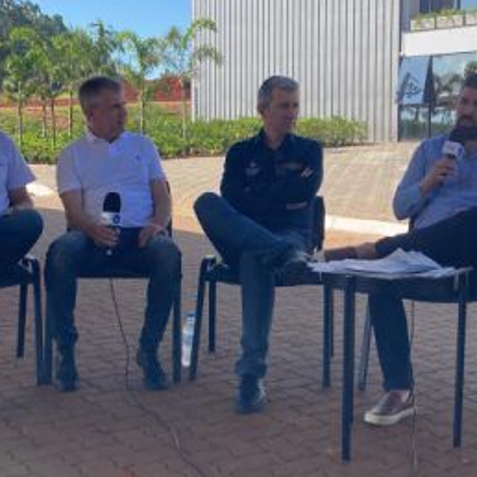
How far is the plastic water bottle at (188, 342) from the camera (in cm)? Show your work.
Edges: (189, 312), (185, 367)
Actual size ~ 30.1 cm
Apparent size = sqrt((189 - 185)**2 + (367 - 312)**2) = 55 px
Focal length ~ 910 px
Distance from the camera = focal length * actual size / apparent size = 910 * 30.1 / 55 = 498.0 cm
